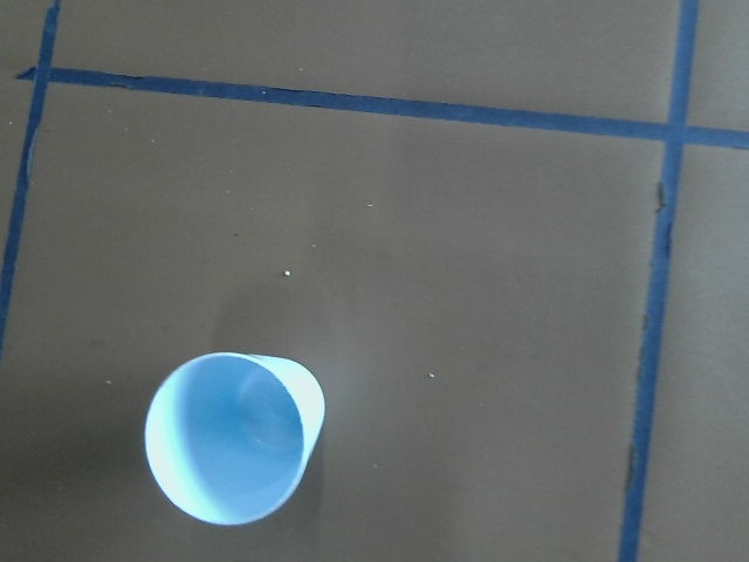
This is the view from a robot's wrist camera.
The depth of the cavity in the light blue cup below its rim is 8.1 centimeters.
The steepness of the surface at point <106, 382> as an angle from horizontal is 0 degrees.
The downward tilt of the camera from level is 82 degrees.
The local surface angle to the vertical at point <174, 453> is 7 degrees.
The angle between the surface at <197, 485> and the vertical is 6 degrees.
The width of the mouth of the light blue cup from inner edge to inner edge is 7.1 centimeters.
